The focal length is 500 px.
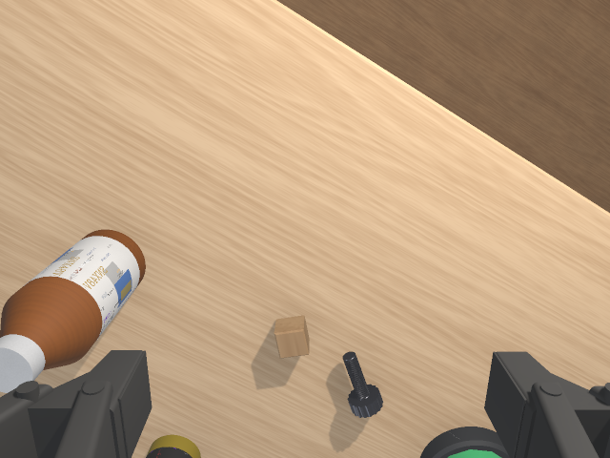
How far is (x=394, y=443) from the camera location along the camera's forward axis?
46.5cm

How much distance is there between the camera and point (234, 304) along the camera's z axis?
41.9 cm

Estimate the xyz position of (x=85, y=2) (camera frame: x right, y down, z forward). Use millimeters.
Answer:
(-151, -155, 341)

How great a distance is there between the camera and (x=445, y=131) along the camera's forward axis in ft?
1.20

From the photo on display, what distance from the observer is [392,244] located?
396mm

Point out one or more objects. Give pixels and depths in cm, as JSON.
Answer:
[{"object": "cube", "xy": [292, 337], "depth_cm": 40.0}, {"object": "bolt", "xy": [362, 392], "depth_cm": 42.2}, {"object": "bottle", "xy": [67, 306], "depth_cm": 30.2}]

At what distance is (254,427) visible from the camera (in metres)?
0.46

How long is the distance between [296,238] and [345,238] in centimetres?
3.9

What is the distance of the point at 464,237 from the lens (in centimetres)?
39.2

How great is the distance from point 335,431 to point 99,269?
26.2cm

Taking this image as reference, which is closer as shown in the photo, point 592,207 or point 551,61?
point 592,207

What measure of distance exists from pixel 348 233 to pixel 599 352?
0.24m

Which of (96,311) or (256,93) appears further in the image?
(256,93)

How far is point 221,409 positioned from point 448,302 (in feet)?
0.74

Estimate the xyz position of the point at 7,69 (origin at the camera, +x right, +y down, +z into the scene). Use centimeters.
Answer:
(-21.5, -11.5, 35.8)

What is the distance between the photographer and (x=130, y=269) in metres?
0.38

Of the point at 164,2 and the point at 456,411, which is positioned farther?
the point at 456,411

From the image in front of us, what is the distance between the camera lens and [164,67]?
13.96 inches
